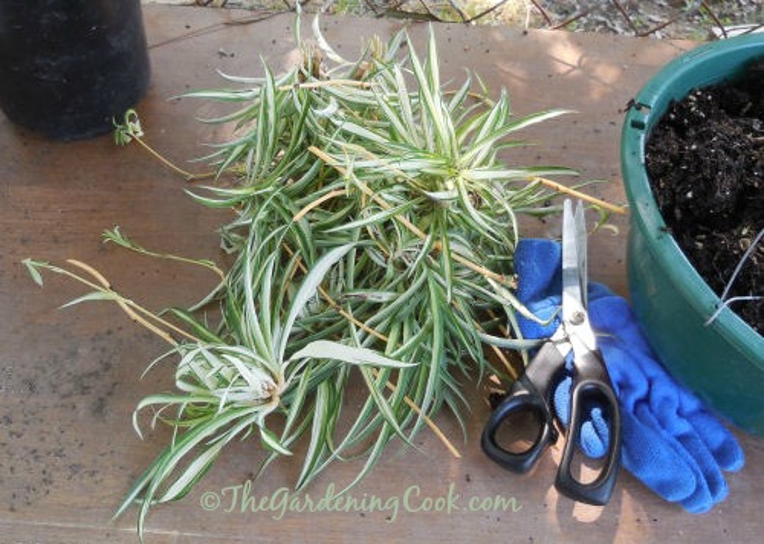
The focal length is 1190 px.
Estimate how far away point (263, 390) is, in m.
0.80
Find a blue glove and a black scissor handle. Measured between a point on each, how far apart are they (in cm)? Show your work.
Blue glove: at (640, 393), depth ≈ 83.7 cm
Black scissor handle: at (579, 401), depth ≈ 80.3 cm
Gap in the image plane ≈ 4.9 cm
Depth gap = 83.7 − 80.3 = 3.4 cm
Distance = √(gap in the image plane² + depth gap²) = √(4.9² + 3.4²) = 6.0 cm
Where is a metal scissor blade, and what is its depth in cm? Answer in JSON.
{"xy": [573, 260], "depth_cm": 85.1}
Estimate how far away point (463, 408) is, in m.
0.86
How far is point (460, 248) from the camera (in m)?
0.87
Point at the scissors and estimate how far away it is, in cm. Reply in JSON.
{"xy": [549, 378], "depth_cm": 82.2}
